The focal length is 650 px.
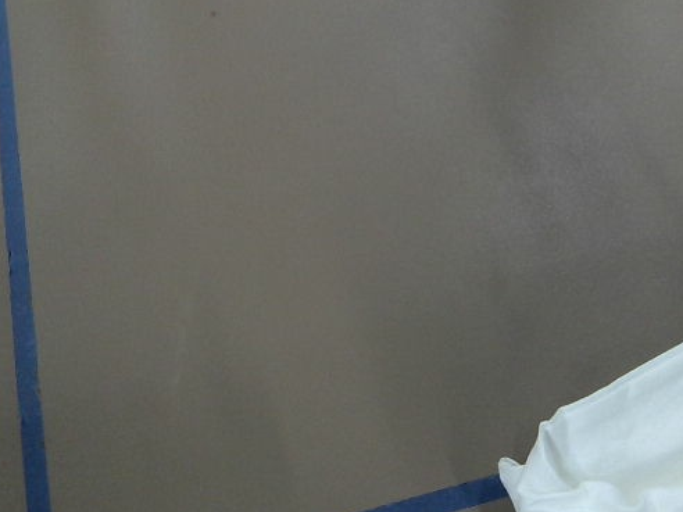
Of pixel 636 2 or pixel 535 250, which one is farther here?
pixel 636 2

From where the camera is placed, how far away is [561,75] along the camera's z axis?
35.2cm

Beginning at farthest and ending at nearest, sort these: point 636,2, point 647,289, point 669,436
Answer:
1. point 636,2
2. point 647,289
3. point 669,436

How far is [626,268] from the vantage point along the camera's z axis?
1.015ft

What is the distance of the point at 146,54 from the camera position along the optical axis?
36.6 cm

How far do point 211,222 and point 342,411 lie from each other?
0.12 metres

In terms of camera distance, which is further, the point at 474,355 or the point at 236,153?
the point at 236,153

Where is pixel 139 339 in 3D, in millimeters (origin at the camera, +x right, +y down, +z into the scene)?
(-95, 39, 305)

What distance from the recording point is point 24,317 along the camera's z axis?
1.020ft

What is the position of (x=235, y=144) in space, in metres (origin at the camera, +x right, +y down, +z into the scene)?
(-0.056, -0.059, 0.343)

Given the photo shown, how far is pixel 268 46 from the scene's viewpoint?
1.201 feet

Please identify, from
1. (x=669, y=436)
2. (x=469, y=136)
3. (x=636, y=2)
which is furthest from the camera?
(x=636, y=2)

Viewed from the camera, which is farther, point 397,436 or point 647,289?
point 647,289

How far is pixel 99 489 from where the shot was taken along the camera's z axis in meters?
0.28

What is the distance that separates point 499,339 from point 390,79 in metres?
0.15

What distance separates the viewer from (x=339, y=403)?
290 mm

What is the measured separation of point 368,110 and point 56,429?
219 millimetres

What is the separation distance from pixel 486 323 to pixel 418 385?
0.143 feet

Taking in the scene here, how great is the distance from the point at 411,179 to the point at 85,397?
7.39 inches

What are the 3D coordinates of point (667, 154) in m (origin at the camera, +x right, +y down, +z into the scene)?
(0.169, -0.053, 0.332)

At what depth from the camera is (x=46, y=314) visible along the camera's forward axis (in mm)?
311

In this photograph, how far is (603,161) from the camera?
0.33 m

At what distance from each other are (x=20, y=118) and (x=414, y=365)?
24.8 cm
